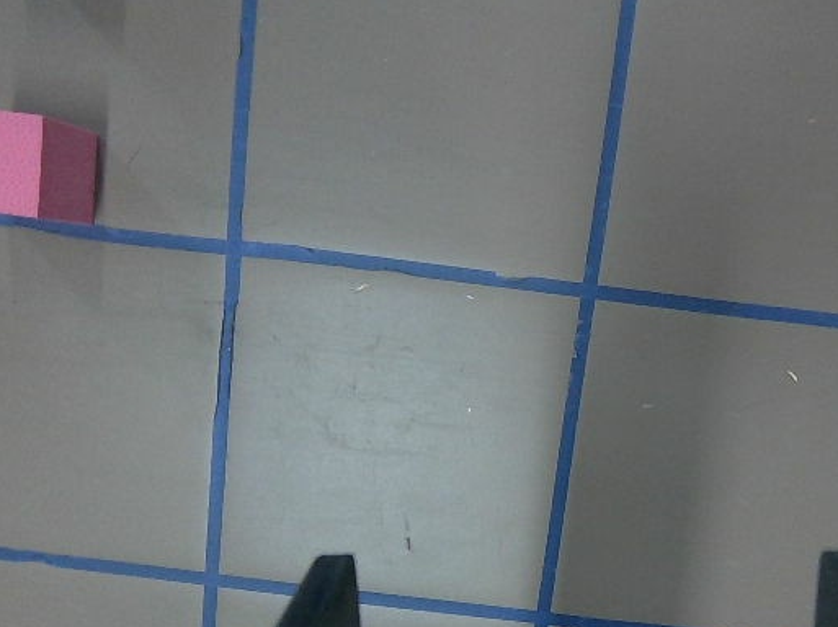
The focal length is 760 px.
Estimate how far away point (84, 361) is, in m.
0.508
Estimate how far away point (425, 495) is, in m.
0.522
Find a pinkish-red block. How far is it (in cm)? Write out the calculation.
Location: (44, 155)
Endpoints: (40, 217), (48, 118)
Size in the image = √((48 − 40)² + (217 − 118)²) = 99 px
True size ≈ 5.8 cm
Depth = focal length × true size / size in the image = 760 × 5.8 / 99 = 44.5 cm
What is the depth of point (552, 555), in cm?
52.9
